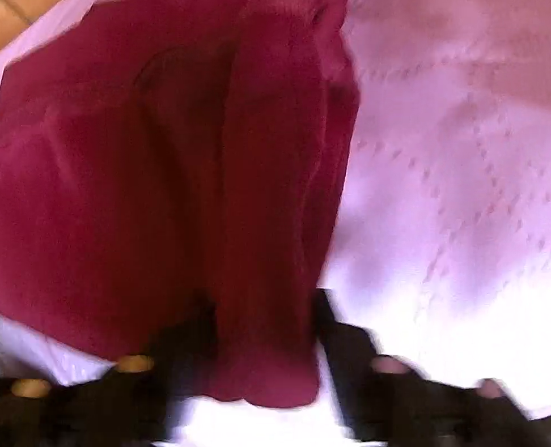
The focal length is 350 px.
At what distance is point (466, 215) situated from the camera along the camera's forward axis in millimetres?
143

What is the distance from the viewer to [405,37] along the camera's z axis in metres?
0.188

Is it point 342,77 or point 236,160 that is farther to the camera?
point 342,77

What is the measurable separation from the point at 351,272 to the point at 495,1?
0.214 meters

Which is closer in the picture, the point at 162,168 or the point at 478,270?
the point at 478,270

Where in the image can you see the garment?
(121,187)

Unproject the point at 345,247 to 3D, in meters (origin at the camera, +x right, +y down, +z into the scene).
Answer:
(0.033, 0.011, 0.162)

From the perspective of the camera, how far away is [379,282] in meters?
0.150

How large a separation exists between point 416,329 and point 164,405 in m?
0.110

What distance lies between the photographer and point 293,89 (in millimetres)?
131

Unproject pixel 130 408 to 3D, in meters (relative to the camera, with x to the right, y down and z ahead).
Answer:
(-0.029, 0.038, 0.061)

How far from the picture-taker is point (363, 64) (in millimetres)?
192

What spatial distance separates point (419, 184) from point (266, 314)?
98 mm

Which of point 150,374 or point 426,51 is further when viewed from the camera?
point 426,51

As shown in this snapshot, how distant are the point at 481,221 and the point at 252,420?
0.143 m

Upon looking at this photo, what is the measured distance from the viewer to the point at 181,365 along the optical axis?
3.13 inches

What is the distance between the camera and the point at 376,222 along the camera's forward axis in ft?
0.522

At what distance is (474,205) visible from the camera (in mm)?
142
